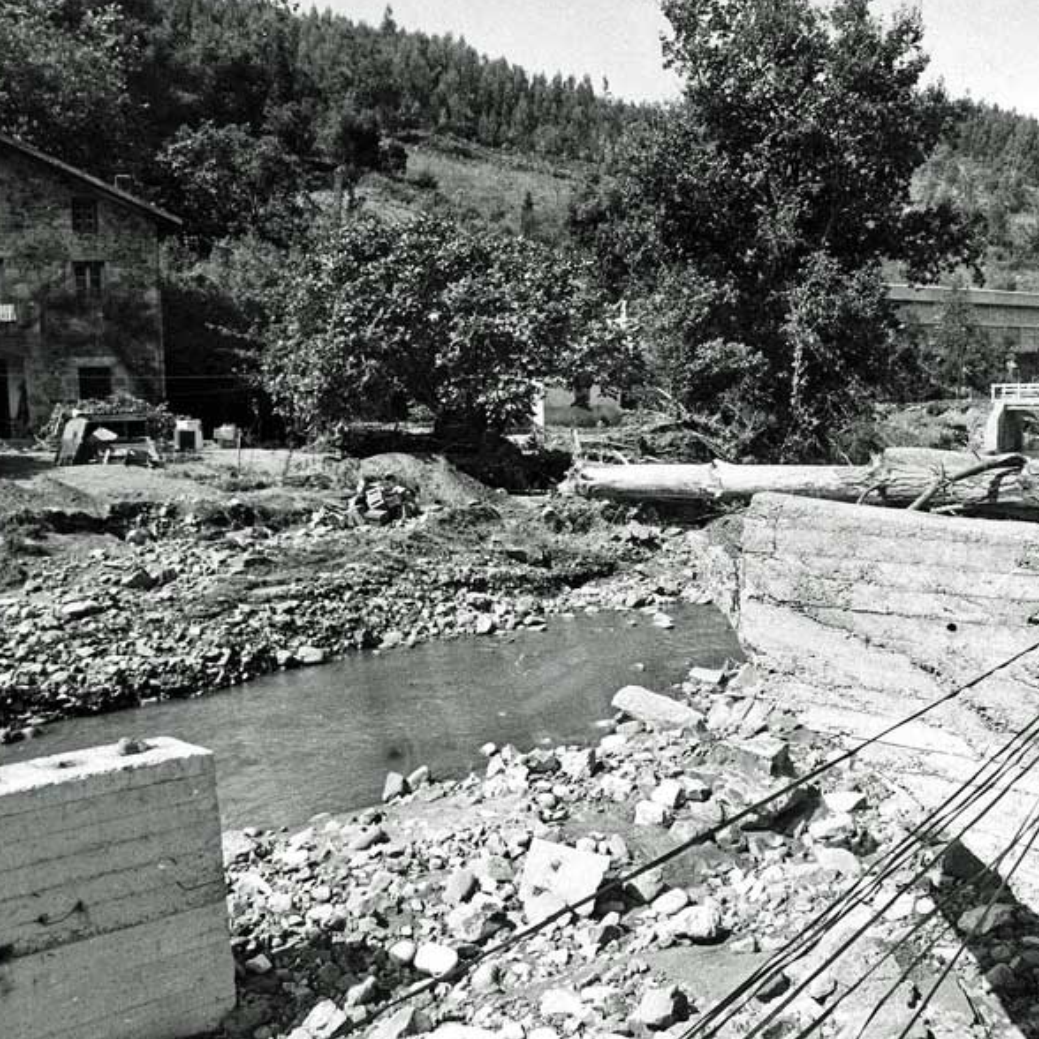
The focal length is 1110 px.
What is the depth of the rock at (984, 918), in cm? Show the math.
Endpoints: (956, 927), (1011, 908)
Physical span: about 29.3 cm
Span in pixels = sqrt((1011 - 956)^2 + (927 - 908)^2) = 58 px
Depth = focal length * physical span / span in pixels = 1110 * 29.3 / 58 = 560.7 cm
